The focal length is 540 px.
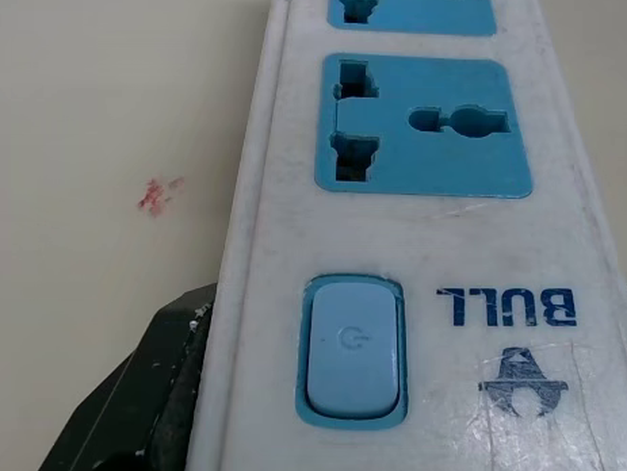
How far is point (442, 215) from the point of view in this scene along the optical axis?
76 mm

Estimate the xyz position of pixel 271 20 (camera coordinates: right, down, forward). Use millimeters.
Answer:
(-8, -43, 109)

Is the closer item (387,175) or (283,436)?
(283,436)

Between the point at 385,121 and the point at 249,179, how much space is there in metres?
0.03

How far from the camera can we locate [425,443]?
0.06m

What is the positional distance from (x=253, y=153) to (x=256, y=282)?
24 mm

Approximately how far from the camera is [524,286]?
0.227 feet

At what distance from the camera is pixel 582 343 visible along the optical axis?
0.07m

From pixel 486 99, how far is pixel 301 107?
32mm

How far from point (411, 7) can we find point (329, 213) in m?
0.06

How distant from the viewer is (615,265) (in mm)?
72

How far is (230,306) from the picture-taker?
71mm

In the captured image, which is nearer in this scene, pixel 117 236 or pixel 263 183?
pixel 263 183

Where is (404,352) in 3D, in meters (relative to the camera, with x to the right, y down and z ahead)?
(0.011, 0.015, 0.065)

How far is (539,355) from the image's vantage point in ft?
0.21

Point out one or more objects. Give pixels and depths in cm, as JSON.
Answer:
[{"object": "small dark blue logo", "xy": [520, 374], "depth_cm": 6.3}, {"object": "power strip", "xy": [424, 195], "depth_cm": 7.9}, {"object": "light blue switch", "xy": [352, 351], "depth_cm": 6.5}]

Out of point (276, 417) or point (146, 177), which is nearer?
point (276, 417)

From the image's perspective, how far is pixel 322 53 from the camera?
0.10 metres
